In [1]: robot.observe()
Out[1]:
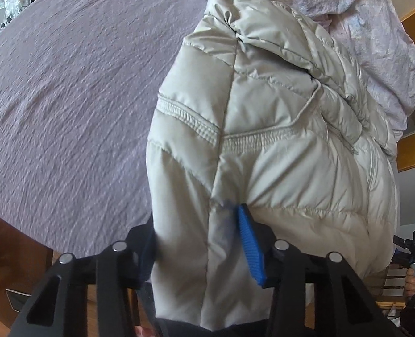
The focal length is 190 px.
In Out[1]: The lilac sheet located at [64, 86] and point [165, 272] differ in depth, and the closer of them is point [165, 272].
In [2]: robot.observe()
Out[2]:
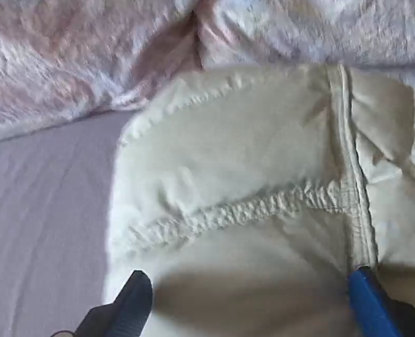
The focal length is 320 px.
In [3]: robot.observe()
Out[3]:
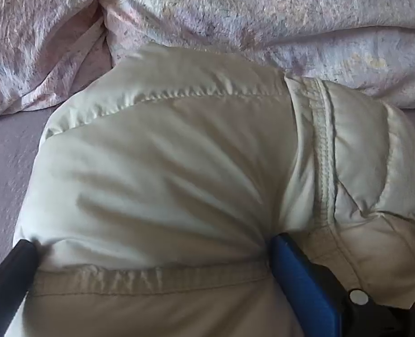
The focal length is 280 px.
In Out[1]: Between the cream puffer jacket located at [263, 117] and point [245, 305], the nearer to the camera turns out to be point [245, 305].
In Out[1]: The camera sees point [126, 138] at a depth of 0.136 meters.
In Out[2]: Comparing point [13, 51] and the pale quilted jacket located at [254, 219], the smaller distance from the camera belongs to the pale quilted jacket located at [254, 219].
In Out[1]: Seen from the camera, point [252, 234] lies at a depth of 0.090 meters.
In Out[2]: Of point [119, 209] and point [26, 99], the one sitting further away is point [26, 99].
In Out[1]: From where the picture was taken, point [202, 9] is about 0.211 meters away.
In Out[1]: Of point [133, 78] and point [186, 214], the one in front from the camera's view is point [186, 214].
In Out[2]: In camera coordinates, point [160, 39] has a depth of 0.346 meters.
